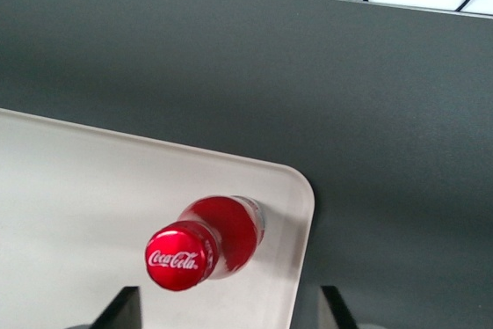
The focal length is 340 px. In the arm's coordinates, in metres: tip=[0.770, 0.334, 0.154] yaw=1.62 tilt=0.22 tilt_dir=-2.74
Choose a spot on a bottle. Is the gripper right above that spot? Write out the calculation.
Bottle: pixel (199, 259)
Where the gripper would land: (238, 274)
Gap right in the picture ≈ -0.009 m
Gap up in the picture ≈ 0.017 m
Picture right, in the arm's axes = (cos(yaw), sin(yaw)) = (cos(1.62), sin(1.62)) = (-0.049, 0.999)
Picture up, in the arm's axes = (-sin(yaw), cos(yaw)) = (-0.999, -0.049)
Move = gap right × picture right + gap up × picture up = -0.009 × (-0.049, 0.999) + 0.017 × (-0.999, -0.049) = (-0.017, -0.010) m
Target = tip + move = (0.770, 0.334) + (-0.017, -0.010) = (0.753, 0.324) m
Distance to move = √((-0.017)² + (-0.010)²) = 0.01972 m
Lined up (within 0.02 m)? 0.01972 < 0.02, so yes
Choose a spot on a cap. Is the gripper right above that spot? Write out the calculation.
Cap: pixel (182, 252)
Where the gripper would land: (238, 274)
Gap right in the picture ≈ -0.017 m
Gap up in the picture ≈ 0.021 m
Picture right, in the arm's axes = (cos(yaw), sin(yaw)) = (cos(1.62), sin(1.62)) = (-0.049, 0.999)
Picture up, in the arm's axes = (-sin(yaw), cos(yaw)) = (-0.999, -0.049)
Move = gap right × picture right + gap up × picture up = -0.017 × (-0.049, 0.999) + 0.021 × (-0.999, -0.049) = (-0.020, -0.018) m
Target = tip + move = (0.770, 0.334) + (-0.020, -0.018) = (0.750, 0.316) m
Distance to move = √((-0.020)² + (-0.018)²) = 0.027 m
Lined up (within 0.02 m)? 0.027 ≥ 0.02, so no
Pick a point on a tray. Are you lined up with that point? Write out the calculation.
Tray: pixel (66, 201)
Where the gripper would land: (238, 274)
Gap right in the picture ≈ -0.187 m
Gap up in the picture ≈ 0.048 m
Picture right, in the arm's axes = (cos(yaw), sin(yaw)) = (cos(1.62), sin(1.62)) = (-0.049, 0.999)
Picture up, in the arm's axes = (-sin(yaw), cos(yaw)) = (-0.999, -0.049)
Move = gap right × picture right + gap up × picture up = -0.187 × (-0.049, 0.999) + 0.048 × (-0.999, -0.049) = (-0.039, -0.189) m
Target = tip + move = (0.770, 0.334) + (-0.039, -0.189) = (0.731, 0.145) m
Distance to move = √((-0.039)² + (-0.189)²) = 0.193 m
Lined up (within 0.02 m)? 0.193 ≥ 0.02, so no
